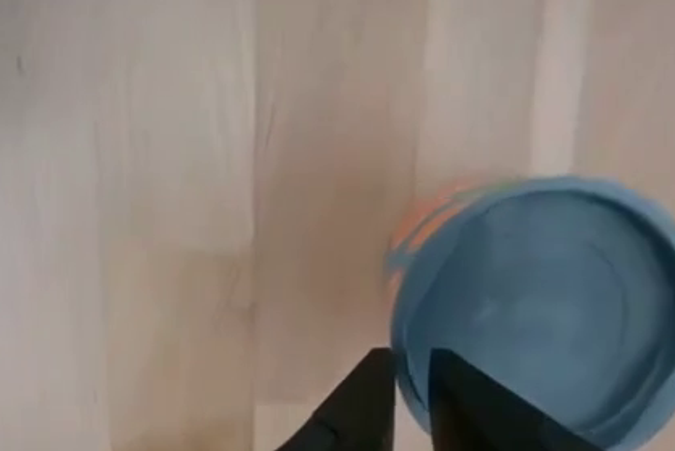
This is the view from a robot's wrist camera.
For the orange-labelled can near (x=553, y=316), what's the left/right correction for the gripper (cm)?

Probably 3.5 cm right.

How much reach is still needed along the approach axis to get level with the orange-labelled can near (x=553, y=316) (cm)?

Close to 2.0 cm.

